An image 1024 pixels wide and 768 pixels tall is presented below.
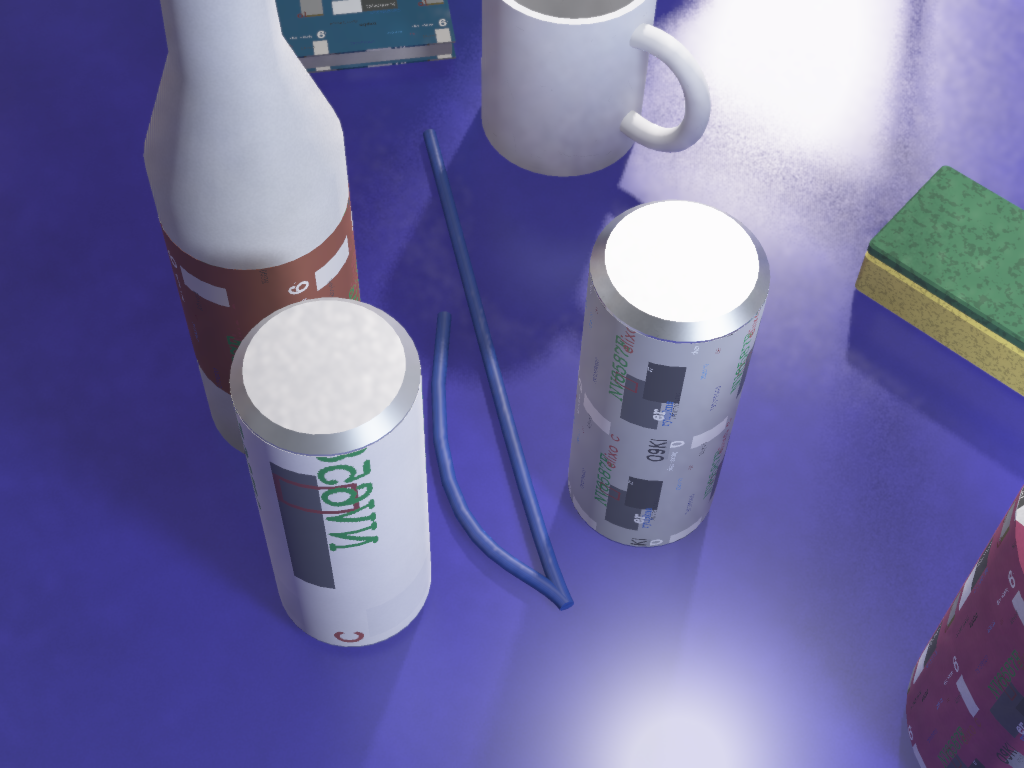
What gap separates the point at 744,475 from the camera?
1.831 ft

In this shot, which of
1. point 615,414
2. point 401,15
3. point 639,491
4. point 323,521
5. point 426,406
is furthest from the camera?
point 401,15

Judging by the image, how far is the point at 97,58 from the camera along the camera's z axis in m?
0.670

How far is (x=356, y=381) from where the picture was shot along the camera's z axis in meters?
0.416

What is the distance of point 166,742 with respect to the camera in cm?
49.7

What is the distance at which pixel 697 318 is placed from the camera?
16.96 inches

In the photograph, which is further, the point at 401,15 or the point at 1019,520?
the point at 401,15

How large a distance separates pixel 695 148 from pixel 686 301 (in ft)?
0.750

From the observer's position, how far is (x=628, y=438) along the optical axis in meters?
0.479

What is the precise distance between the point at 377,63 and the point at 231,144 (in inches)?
10.03

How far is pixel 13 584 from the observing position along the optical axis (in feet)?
1.730

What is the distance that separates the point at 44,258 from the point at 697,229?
0.289m

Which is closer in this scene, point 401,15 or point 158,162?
point 158,162

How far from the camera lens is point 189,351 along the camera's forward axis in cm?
58.3

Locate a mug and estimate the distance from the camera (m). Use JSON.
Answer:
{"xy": [580, 83], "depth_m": 0.592}

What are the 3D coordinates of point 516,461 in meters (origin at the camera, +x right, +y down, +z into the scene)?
(0.002, 0.028, 0.553)

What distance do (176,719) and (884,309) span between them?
0.311 m

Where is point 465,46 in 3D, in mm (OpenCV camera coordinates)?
(-21, -151, 679)
